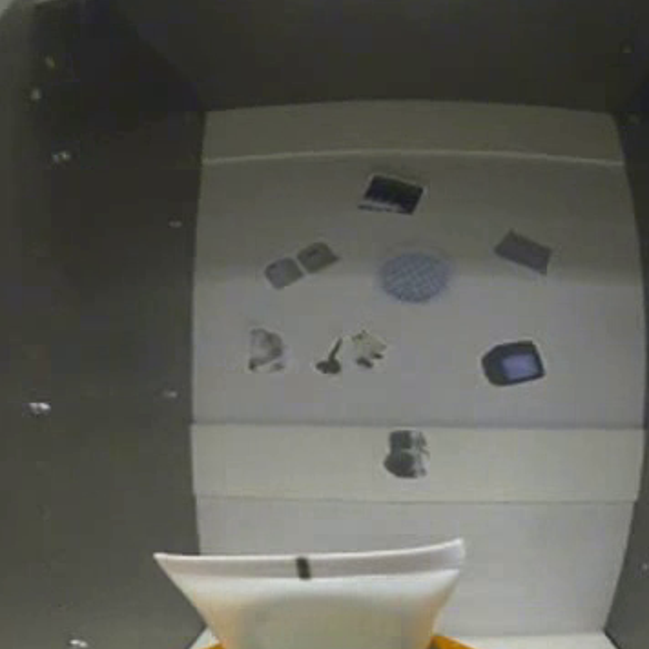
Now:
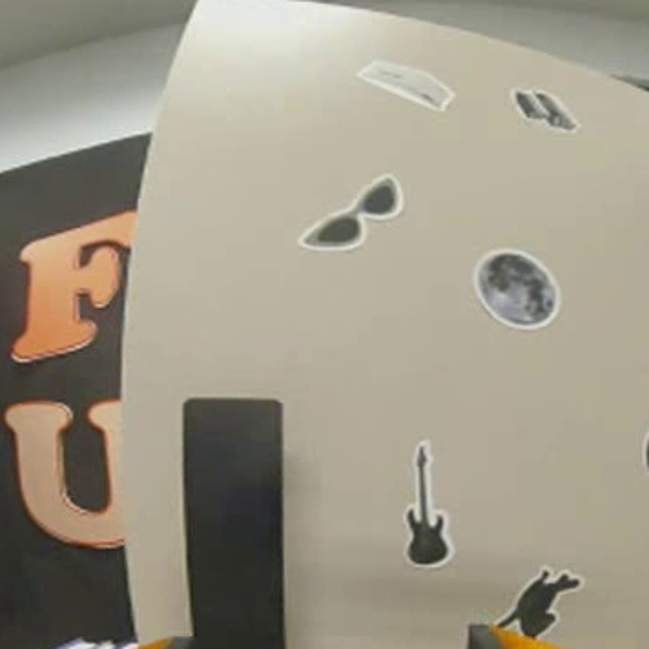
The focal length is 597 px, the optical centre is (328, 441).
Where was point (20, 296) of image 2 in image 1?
out of view
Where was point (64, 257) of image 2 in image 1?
out of view
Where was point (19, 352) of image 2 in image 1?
out of view
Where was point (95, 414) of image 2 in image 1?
out of view
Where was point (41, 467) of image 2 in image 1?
out of view
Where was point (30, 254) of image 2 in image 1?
out of view
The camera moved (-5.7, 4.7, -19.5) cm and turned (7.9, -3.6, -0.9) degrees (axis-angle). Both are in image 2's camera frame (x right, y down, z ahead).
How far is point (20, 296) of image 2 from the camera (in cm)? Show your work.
Match in image 1: out of view, so can't triangulate
Depth by eye ≈ 97.8 cm
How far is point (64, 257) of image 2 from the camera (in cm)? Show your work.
Match in image 1: out of view, so can't triangulate
Depth by eye ≈ 96.8 cm
